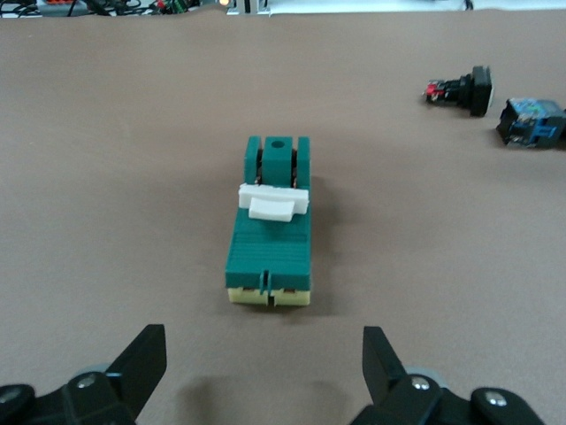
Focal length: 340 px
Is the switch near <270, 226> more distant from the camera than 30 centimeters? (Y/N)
N.
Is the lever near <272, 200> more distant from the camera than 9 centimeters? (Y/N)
Y.
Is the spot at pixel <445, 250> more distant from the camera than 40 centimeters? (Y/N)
N.
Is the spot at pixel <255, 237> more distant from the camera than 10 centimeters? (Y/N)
Y.
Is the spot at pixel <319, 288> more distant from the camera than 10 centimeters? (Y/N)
Y.
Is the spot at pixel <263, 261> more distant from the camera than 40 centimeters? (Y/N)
N.
